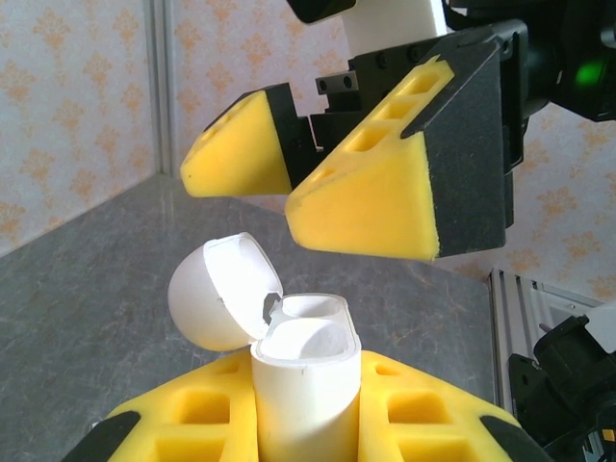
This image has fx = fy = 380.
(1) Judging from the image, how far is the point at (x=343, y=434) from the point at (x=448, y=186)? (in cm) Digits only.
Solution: 6.3
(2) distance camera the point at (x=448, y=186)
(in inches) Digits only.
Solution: 3.8
